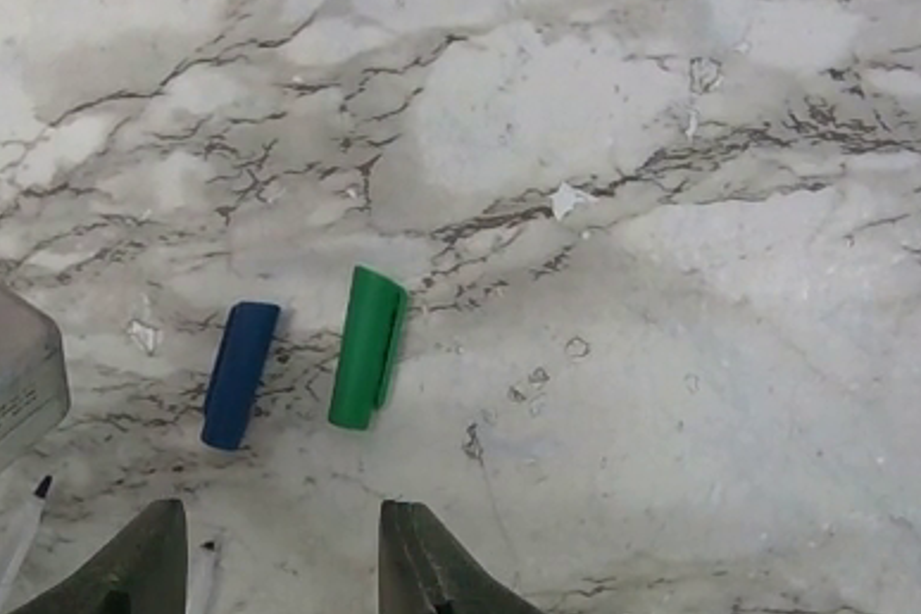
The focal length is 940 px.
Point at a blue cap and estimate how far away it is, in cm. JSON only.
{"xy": [241, 377], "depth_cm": 25.2}
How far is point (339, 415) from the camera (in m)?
0.245
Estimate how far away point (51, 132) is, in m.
0.277
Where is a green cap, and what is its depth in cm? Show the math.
Position in the image: (370, 346)
Edges: (354, 430), (382, 276)
Span in the image = √((382 − 354)² + (430 − 276)²) = 157 px
Physical span ≈ 4.0 cm
Depth = focal length × physical span ÷ span in the image = 940 × 4.0 ÷ 157 = 23.9 cm
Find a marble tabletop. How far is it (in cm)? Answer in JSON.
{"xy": [750, 189], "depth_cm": 22.3}
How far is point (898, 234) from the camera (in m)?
0.214
